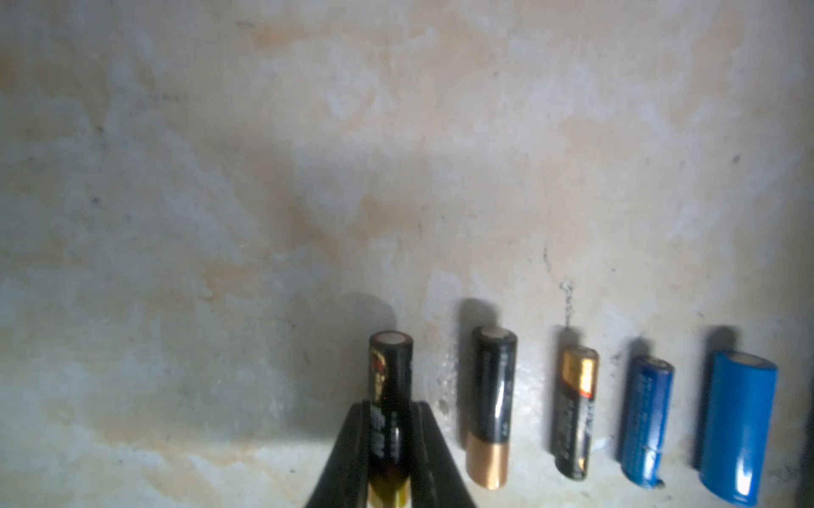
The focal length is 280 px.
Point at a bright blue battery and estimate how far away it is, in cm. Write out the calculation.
Position in the image: (651, 376)
Edges: (640, 486), (653, 357)
Span in the image = sqrt((653 - 640)^2 + (486 - 357)^2) = 130 px
True span ≈ 4.3 cm
Depth = focal length * true span / span in the image = 280 * 4.3 / 130 = 9.3 cm
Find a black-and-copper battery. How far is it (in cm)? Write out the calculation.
Position in the image: (496, 341)
Edges: (470, 406), (511, 408)
Span in the image = sqrt((511 - 470)^2 + (408 - 406)^2) = 41 px
True span ≈ 1.2 cm
Depth = focal length * true span / span in the image = 280 * 1.2 / 41 = 8.2 cm
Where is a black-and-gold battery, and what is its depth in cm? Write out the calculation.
Position in the image: (383, 390)
Edges: (370, 419), (409, 419)
Span in the image = 409 - 370 = 39 px
True span ≈ 1.1 cm
Depth = focal length * true span / span in the image = 280 * 1.1 / 39 = 7.9 cm
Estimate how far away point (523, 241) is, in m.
0.10
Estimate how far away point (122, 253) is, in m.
0.09
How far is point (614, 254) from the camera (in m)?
0.10
